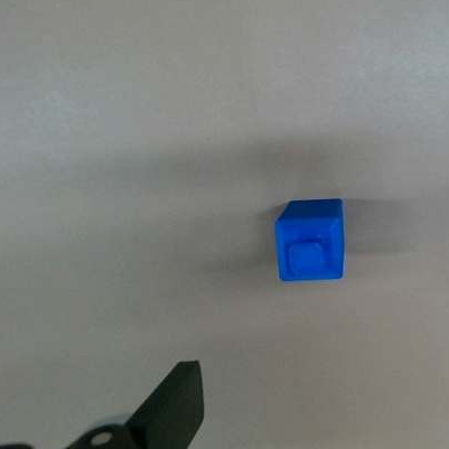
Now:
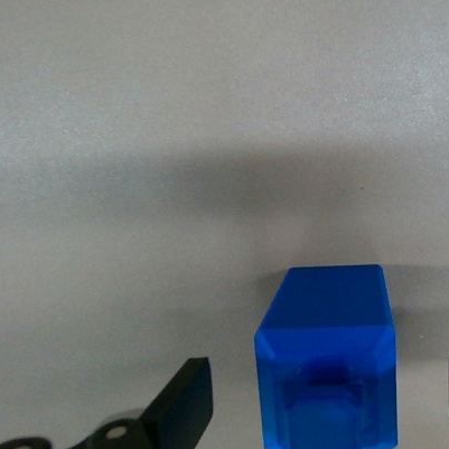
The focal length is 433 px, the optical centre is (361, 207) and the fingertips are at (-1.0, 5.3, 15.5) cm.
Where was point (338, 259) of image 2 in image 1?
[318, 195]
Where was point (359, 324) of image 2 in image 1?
[324, 218]
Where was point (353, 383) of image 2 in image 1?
[320, 242]
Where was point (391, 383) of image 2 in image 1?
[339, 243]
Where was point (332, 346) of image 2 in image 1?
[311, 226]
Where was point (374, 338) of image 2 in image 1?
[330, 223]
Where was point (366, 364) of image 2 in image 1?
[326, 233]
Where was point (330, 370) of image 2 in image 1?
[310, 236]
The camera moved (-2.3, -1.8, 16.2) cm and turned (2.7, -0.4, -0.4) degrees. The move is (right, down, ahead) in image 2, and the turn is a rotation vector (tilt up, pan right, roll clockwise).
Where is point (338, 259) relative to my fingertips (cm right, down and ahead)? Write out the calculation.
In image 1: (318, 195)
Lens distortion: small
With the camera's turn undone = (318, 195) rotated by (-2.7, 0.4, 0.4) degrees = (321, 215)
Shift in y = 215 - 259 = -44 px
Pixels from centre = 215 - 207 = 8 px
Depth = (focal length * move down - pixels from centre * move ahead) / shift = (433 * (-1.8) - 8 * 16.2) / (-44) = (-779.4 - 129.6) / (-44) = -909 / (-44) = 20.7 cm
Right of the camera = (x - centre x) * depth / focal length = (338 - 361) * 20.7 / 433 = -1.1 cm
Down from the camera = (y - centre y) * depth / focal length = (259 - 207) * 20.7 / 433 = 2.5 cm
From the fingertips = (right, down, depth) - fingertips = (-1.1, 2.5, 20.7) - (-1.0, 5.3, 15.5) = (-0.1, -2.8, 5.2) cm
Is that point where the fingertips would close? no
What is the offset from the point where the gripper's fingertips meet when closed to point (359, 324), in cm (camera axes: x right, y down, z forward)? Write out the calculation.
In image 1: (324, 218)
Lens distortion: small
With the camera's turn undone = (324, 218) rotated by (-2.7, 0.4, 0.4) degrees = (327, 238)
Shift in y = 238 - 324 = -86 px
Pixels from centre = 238 - 207 = 31 px
Depth = (focal length * move down - pixels from centre * move ahead) / shift = (433 * (-1.8) - 31 * 16.2) / (-86) = (-779.4 - 502.2) / (-86) = -1281.6 / (-86) = 14.9 cm
Right of the camera = (x - centre x) * depth / focal length = (359 - 361) * 14.9 / 433 = -0.1 cm
Down from the camera = (y - centre y) * depth / focal length = (324 - 207) * 14.9 / 433 = 4.0 cm
From the fingertips = (right, down, depth) - fingertips = (-0.1, 4.0, 14.9) - (-1.0, 5.3, 15.5) = (0.9, -1.3, -0.6) cm
Is that point where the fingertips would close? maybe
